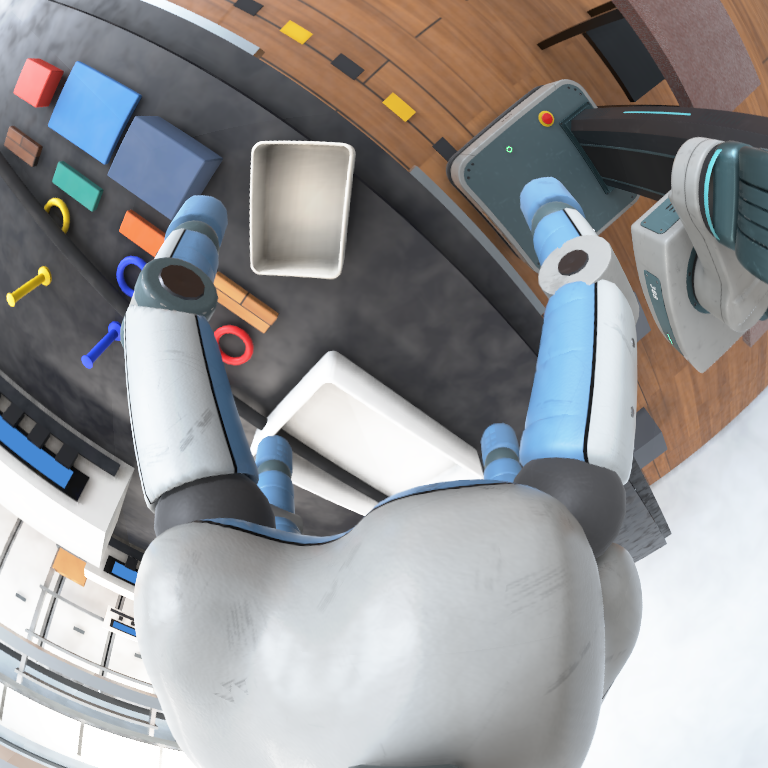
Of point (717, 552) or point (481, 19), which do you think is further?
point (717, 552)

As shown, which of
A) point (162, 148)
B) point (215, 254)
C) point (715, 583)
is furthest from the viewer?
point (715, 583)

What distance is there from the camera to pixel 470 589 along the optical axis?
0.088 ft

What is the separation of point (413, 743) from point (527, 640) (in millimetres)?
14

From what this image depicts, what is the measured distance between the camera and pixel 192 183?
250mm

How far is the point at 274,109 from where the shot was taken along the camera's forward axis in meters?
0.268

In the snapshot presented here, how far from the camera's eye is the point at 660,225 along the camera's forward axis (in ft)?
1.032

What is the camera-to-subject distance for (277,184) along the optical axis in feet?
0.963

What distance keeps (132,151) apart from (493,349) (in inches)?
18.60

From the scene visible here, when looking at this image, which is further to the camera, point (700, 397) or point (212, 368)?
point (700, 397)

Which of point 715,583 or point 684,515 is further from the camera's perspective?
point 684,515

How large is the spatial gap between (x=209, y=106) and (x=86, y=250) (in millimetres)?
247

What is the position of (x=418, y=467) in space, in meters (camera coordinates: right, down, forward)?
(0.057, 0.138, 0.559)

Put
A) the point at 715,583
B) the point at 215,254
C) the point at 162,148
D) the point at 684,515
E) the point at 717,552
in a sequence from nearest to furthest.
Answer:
the point at 215,254, the point at 162,148, the point at 715,583, the point at 717,552, the point at 684,515

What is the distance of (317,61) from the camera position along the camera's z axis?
29.01 inches

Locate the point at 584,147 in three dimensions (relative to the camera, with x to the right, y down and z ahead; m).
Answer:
(0.554, -0.654, 0.687)

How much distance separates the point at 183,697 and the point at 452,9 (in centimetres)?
138.4

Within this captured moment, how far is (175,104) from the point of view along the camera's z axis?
22.5 cm

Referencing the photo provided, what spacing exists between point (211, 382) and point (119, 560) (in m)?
1.206

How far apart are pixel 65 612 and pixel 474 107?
14.981 feet

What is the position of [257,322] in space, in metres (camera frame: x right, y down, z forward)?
(-0.148, -0.072, 0.383)

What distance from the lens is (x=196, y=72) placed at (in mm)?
208

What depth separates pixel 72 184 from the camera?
0.799ft
